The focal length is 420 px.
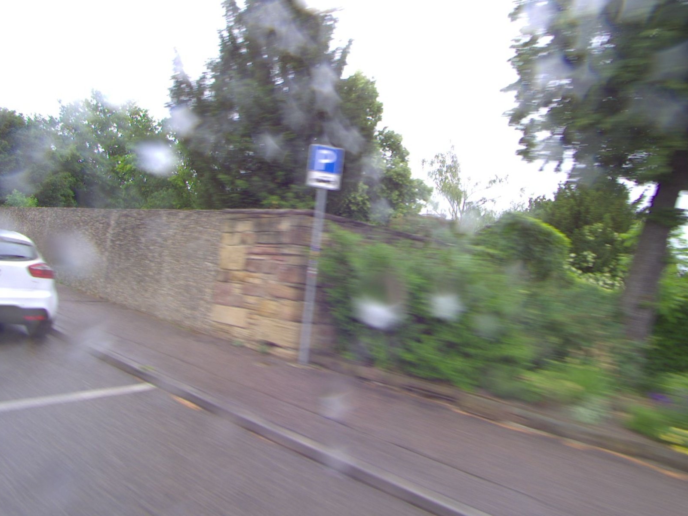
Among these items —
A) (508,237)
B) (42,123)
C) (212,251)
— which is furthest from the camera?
(42,123)

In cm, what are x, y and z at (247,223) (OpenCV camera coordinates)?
(-163, -56, 717)

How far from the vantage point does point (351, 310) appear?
237 inches

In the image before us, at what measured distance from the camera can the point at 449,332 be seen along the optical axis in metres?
5.50

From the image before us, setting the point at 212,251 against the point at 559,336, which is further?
the point at 212,251

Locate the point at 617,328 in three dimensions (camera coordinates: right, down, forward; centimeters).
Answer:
(425, 106, 659)

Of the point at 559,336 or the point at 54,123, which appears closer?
the point at 559,336

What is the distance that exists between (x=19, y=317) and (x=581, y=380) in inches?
279

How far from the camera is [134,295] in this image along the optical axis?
31.0 feet

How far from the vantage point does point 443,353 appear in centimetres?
565

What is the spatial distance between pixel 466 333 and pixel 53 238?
531 inches

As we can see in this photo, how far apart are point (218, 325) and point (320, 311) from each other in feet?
6.73

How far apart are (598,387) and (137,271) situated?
9.03m

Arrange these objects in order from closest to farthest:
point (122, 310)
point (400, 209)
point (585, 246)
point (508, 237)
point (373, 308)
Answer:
1. point (373, 308)
2. point (122, 310)
3. point (508, 237)
4. point (585, 246)
5. point (400, 209)

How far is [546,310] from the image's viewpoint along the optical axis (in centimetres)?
685

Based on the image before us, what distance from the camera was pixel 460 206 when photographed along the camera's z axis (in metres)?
42.3

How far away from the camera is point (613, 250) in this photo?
58.1ft

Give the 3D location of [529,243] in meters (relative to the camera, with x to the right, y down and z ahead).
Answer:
(4.81, -0.36, 11.02)

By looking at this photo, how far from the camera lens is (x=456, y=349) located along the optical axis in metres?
5.53

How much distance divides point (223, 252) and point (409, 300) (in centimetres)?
357

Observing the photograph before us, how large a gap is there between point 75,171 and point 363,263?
35.0m

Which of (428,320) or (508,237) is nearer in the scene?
(428,320)

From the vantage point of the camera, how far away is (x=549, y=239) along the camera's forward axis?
11.5 metres
